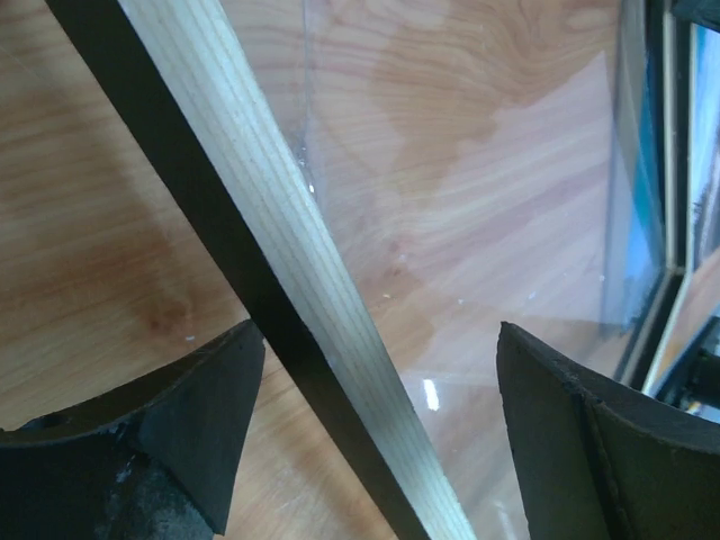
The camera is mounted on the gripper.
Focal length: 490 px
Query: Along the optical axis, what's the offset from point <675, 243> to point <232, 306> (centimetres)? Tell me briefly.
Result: That's about -22.9 cm.
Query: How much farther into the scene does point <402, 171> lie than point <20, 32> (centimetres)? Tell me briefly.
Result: Around 8.5 cm, I think.
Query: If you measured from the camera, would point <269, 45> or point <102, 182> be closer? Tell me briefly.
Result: Point <102, 182> is nearer.
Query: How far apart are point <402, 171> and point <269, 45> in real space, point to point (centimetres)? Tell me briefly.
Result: That's roughly 7.1 cm.
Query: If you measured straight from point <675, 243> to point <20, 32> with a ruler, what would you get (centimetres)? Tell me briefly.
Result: 43.8 cm
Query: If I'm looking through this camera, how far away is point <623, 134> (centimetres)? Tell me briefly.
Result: Looks like 31.5 cm.
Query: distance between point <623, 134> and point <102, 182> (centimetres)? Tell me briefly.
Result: The distance is about 31.3 cm.
